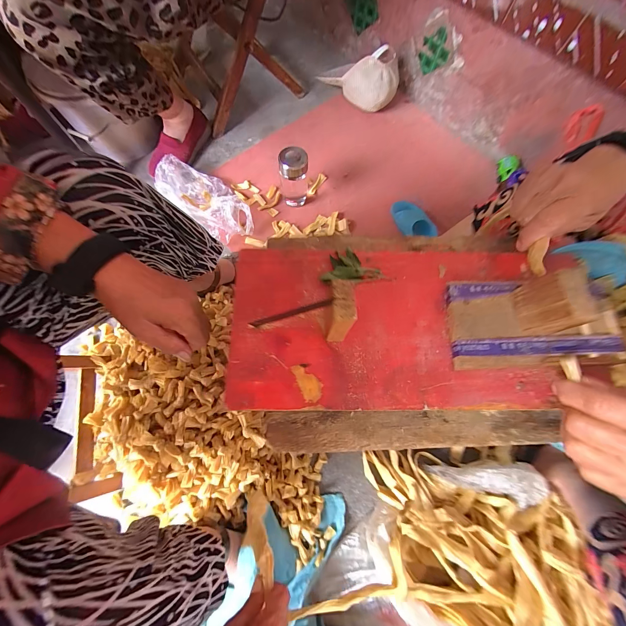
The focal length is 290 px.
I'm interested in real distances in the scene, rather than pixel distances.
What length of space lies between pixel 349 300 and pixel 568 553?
27.32 inches

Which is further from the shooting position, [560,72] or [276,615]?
[560,72]

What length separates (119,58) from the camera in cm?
54.4

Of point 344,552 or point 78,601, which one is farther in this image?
point 344,552

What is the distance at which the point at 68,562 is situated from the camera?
235 millimetres

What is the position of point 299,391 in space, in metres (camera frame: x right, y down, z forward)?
(-0.013, 0.074, 0.273)

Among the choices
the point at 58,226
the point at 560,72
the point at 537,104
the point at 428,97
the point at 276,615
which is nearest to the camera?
the point at 58,226

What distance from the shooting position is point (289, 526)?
57.9cm

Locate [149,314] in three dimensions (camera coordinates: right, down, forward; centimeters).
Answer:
(-15.6, 0.1, 27.5)

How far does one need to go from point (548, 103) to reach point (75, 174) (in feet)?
3.574

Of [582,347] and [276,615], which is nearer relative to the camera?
[582,347]

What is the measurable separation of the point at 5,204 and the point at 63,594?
1.008ft

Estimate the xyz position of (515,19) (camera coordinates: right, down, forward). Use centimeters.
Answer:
(47.9, -69.5, 68.0)

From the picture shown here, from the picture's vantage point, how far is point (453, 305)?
0.950ft

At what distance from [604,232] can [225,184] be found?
86.1 cm

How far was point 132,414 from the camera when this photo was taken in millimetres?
552

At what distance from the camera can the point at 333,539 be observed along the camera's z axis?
0.590 meters

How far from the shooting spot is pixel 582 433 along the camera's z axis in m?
0.230

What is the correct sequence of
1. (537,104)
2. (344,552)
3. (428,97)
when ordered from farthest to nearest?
1. (428,97)
2. (537,104)
3. (344,552)

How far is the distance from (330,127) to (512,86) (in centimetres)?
52.8

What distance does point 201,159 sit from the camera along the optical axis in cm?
88.1

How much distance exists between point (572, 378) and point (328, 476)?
21.47 inches

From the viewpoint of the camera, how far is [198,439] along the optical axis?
0.553 m
